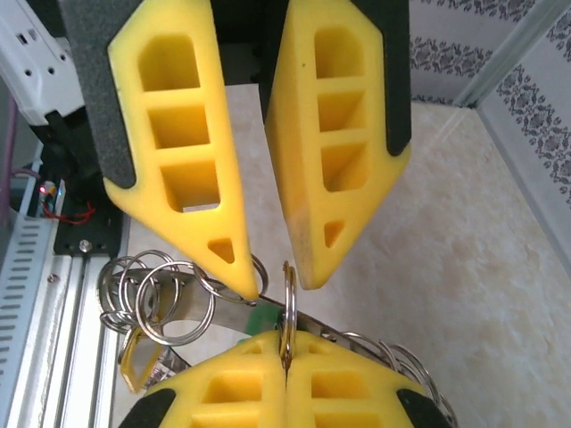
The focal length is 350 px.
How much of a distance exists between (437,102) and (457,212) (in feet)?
1.22

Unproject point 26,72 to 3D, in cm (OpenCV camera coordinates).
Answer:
(-23.2, -13.0, 31.1)

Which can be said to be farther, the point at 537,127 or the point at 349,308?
the point at 537,127

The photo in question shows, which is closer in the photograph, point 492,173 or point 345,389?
point 345,389

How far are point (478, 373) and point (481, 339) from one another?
4.9 centimetres

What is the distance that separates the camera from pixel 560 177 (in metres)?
0.66

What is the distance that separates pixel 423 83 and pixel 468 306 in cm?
52.7

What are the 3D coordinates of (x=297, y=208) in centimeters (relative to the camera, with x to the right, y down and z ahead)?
(0.3, -0.2, 8.9)

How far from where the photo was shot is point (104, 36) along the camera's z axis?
0.06m

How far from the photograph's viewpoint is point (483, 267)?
56.1cm

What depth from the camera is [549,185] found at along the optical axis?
677mm

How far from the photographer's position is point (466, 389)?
45.0 cm

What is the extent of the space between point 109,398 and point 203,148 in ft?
1.25

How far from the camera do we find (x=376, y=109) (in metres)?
0.08

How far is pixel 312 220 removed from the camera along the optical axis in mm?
79

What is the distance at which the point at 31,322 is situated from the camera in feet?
1.22

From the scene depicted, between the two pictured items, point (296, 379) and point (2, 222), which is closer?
point (296, 379)
